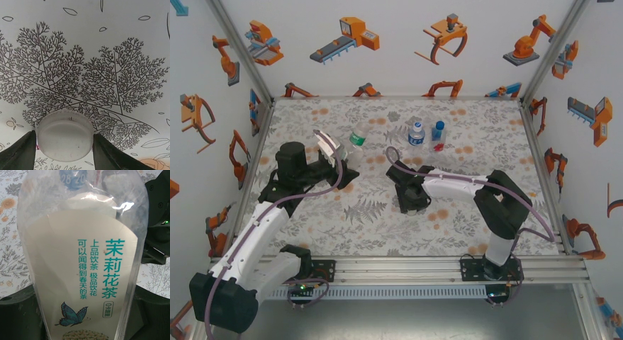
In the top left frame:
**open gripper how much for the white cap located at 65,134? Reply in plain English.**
The real-world width of the white cap located at 65,134 is close to 3.9 centimetres.

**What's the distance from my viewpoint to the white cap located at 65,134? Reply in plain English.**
The depth at the white cap located at 65,134 is 13.4 centimetres.

